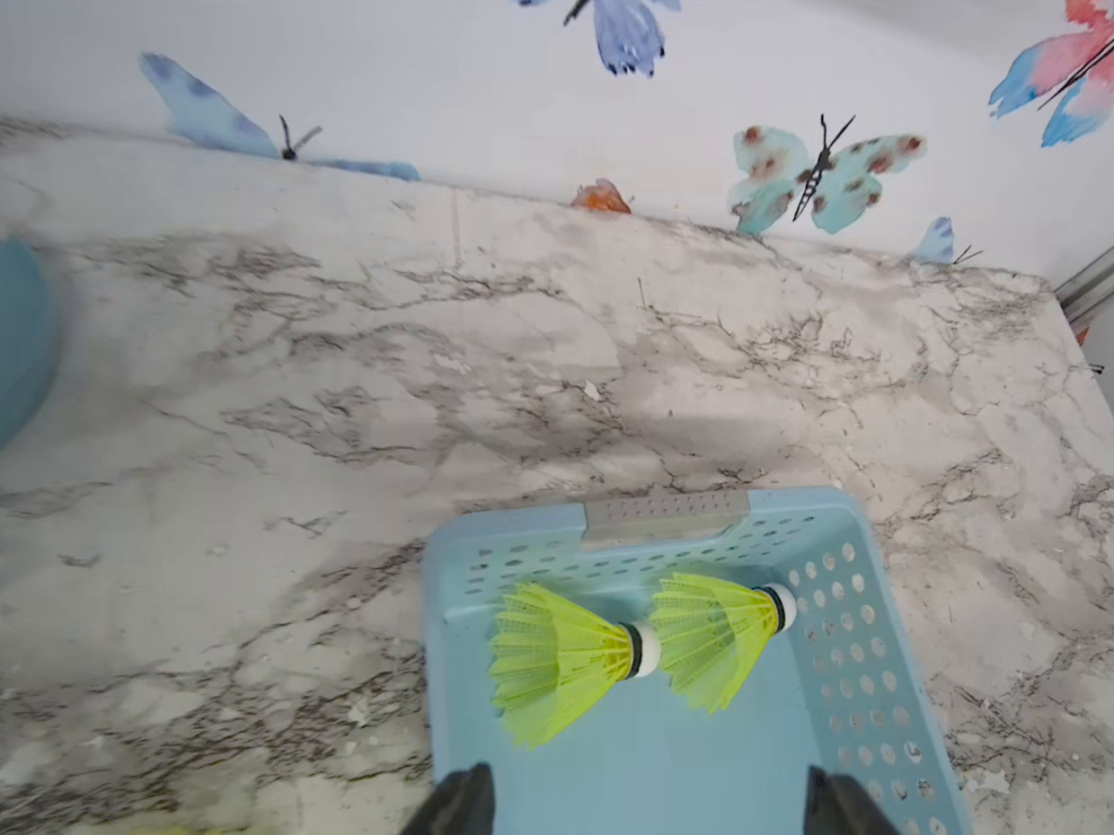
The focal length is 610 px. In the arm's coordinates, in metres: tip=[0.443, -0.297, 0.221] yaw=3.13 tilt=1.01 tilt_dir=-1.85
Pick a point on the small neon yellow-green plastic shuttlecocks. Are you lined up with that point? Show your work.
Small neon yellow-green plastic shuttlecocks: at (568, 661)
Where the gripper would land if it went straight down: (466, 797)
Gap right in the picture ≈ 0.027 m
Gap up in the picture ≈ 0.046 m
Picture right, in the arm's axes = (cos(yaw), sin(yaw)) = (cos(3.13), sin(3.13)) = (-1.000, 0.012)
Picture up, in the arm's axes = (-sin(yaw), cos(yaw)) = (-0.012, -1.000)
Move = gap right × picture right + gap up × picture up = 0.027 × (-1.000, 0.012) + 0.046 × (-0.012, -1.000) = (-0.028, -0.046) m
Target = tip + move = (0.443, -0.297) + (-0.028, -0.046) = (0.415, -0.343) m
Length of the move = √((-0.028)² + (-0.046)²) = 0.054 m
Lined up (within 0.02 m)? 0.054 ≥ 0.02, so no
